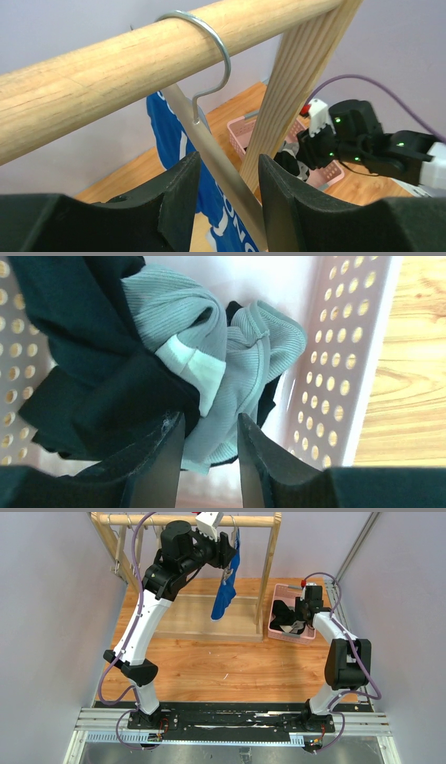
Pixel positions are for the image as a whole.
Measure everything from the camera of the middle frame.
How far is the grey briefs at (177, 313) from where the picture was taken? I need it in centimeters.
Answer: 13.5 cm
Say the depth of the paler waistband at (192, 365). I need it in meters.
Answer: 0.140 m
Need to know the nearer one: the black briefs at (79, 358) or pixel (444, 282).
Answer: The black briefs at (79, 358)
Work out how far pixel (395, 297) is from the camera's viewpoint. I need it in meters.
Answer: 0.222 m
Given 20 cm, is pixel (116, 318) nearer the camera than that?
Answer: Yes
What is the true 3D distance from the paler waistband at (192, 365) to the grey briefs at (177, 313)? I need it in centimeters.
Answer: 2.6 cm
